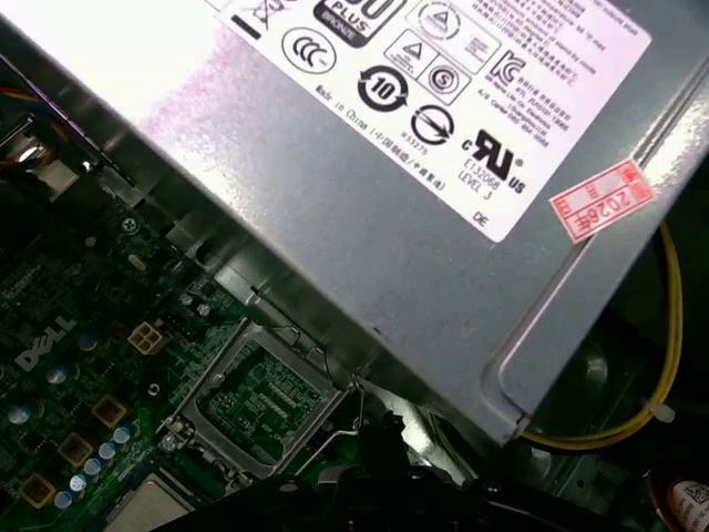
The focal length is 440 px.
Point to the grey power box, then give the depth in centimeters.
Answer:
[366, 210], 5.6 centimeters

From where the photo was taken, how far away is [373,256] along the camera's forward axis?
55 millimetres

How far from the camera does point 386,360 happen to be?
0.061m

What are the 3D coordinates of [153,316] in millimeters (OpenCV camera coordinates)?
(-84, 19, 185)

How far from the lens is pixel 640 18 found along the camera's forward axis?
6.6cm

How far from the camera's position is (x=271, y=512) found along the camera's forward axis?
0.089 m

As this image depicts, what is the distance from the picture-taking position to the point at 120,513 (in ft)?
0.546

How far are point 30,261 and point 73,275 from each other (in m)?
0.019

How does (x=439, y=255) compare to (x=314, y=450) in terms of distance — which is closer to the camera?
(x=439, y=255)

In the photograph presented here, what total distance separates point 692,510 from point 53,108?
0.235 metres

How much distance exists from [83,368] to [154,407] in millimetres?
33

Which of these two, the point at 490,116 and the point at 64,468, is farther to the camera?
the point at 64,468

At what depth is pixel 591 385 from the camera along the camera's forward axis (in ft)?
0.701

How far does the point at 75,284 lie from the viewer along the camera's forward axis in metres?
0.184

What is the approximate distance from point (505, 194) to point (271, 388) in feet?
0.497

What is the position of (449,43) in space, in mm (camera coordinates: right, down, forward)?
(14, -32, 61)

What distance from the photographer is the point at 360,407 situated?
0.189m

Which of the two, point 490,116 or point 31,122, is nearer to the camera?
point 490,116
